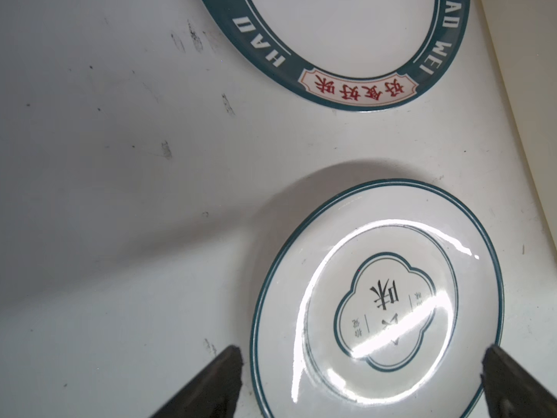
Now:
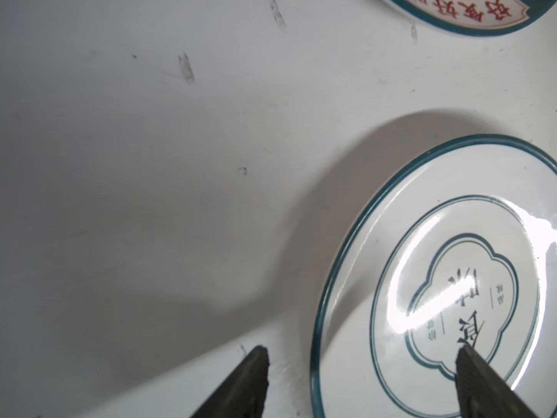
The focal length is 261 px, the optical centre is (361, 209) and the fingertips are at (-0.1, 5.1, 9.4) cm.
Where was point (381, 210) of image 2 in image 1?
[305, 237]
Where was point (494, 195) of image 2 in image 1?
[406, 222]
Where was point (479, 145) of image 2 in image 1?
[383, 187]
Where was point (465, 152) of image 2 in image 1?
[372, 192]
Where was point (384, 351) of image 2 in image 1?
[317, 346]
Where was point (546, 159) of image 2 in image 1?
[442, 193]
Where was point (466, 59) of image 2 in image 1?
[378, 122]
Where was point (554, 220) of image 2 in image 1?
[462, 239]
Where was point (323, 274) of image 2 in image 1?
[258, 287]
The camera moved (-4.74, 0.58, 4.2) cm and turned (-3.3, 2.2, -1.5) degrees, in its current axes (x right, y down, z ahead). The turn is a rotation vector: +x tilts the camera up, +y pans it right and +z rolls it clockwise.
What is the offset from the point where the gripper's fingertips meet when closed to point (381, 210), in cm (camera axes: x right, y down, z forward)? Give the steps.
Match in image 1: (305, 237)
Lens distortion: small
With the camera's turn undone = (305, 237) rotated by (3.3, -2.2, 1.5) degrees = (294, 220)
Shift in x = 294 - 381 = -87 px
Pixels from centre = 294 - 361 = -67 px
Depth = (focal length * move right - pixels from centre * move ahead) / shift = (261 * (-4.74) - (-67) * 4.2) / (-87) = (-1237.14 - (-281.4)) / (-87) = -955.74 / (-87) = 11.0 cm
Right of the camera = (x - centre x) * depth / focal length = (381 - 361) * 11.0 / 261 = 0.8 cm
Down from the camera = (y - centre y) * depth / focal length = (210 - 209) * 11.0 / 261 = 0.0 cm
From the fingertips = (right, down, depth) - fingertips = (0.8, 0.0, 11.0) - (-0.1, 5.1, 9.4) = (0.9, -5.1, 1.6) cm
Would closing now pinch that exact spot? no
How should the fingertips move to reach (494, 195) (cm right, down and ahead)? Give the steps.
Match in image 1: (406, 222)
Lens distortion: small
With the camera's turn undone = (406, 222) rotated by (3.3, -2.2, 1.5) degrees = (396, 208)
Shift in x = 396 - 494 = -98 px
Pixels from centre = 396 - 361 = 35 px
Depth = (focal length * move right - pixels from centre * move ahead) / shift = (261 * (-4.74) - 35 * 4.2) / (-98) = (-1237.14 - 147) / (-98) = -1384.14 / (-98) = 14.1 cm
Right of the camera = (x - centre x) * depth / focal length = (494 - 361) * 14.1 / 261 = 7.2 cm
Down from the camera = (y - centre y) * depth / focal length = (195 - 209) * 14.1 / 261 = -0.8 cm
From the fingertips = (right, down, depth) - fingertips = (7.2, -0.8, 14.1) - (-0.1, 5.1, 9.4) = (7.3, -5.9, 4.7) cm
Would closing now pinch that exact spot? no
